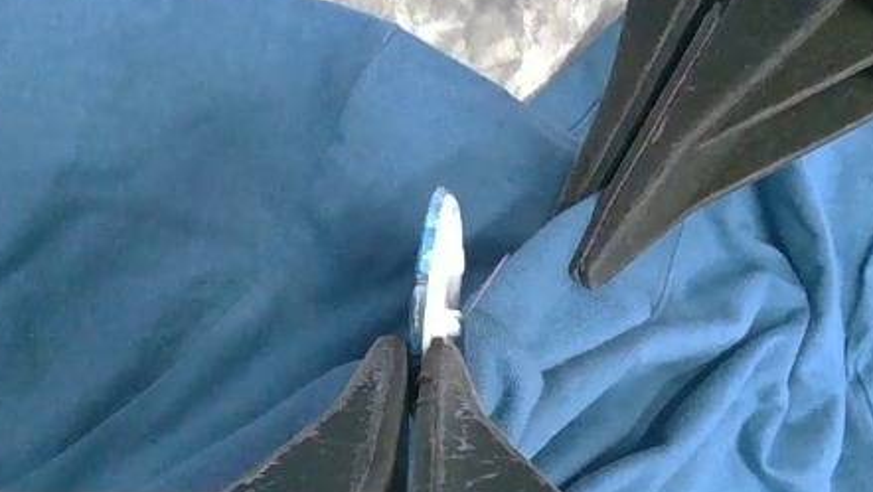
Input: How far away from the fingertips is the cloth at pixel column 38, row 166? Report lengths in centimeters. Answer in a sentence.
Output: The gap between the jaw tips and the cloth at pixel column 38, row 166 is about 10.9 centimeters.
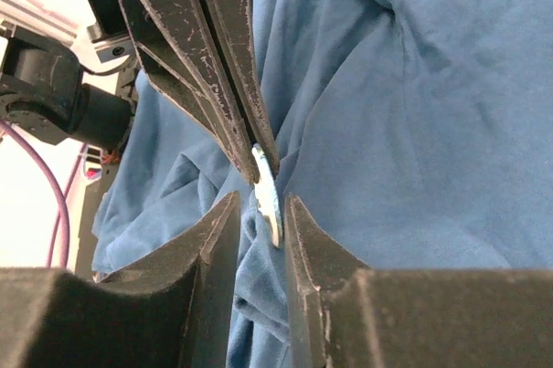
Input: How far away from the fingertips is the cloth at pixel column 455, row 52? Report lengths in centimeters. Answer in a sentence.
Output: The gap between the jaw tips and the cloth at pixel column 455, row 52 is about 15.9 centimeters.
